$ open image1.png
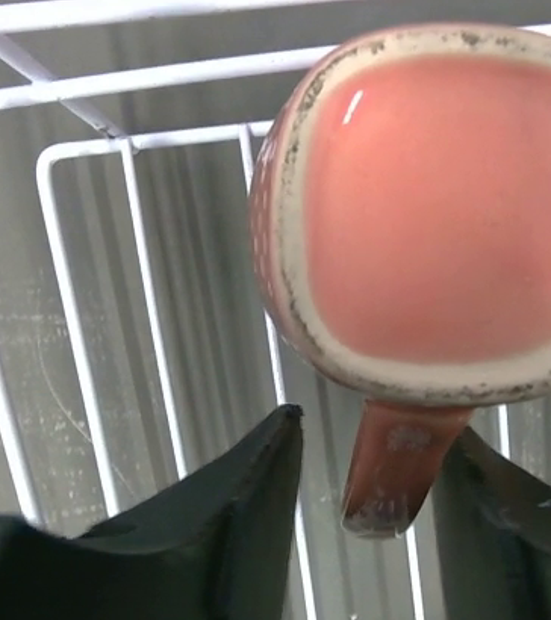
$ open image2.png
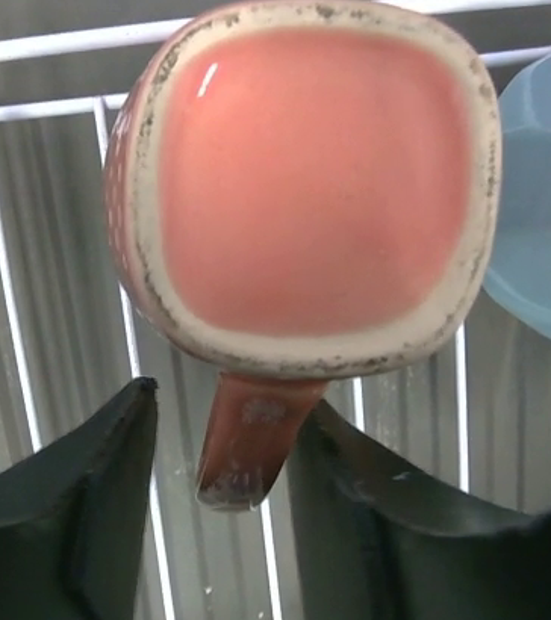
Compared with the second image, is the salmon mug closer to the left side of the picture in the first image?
no
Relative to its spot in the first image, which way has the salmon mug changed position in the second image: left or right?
left
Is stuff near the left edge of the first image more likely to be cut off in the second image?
yes
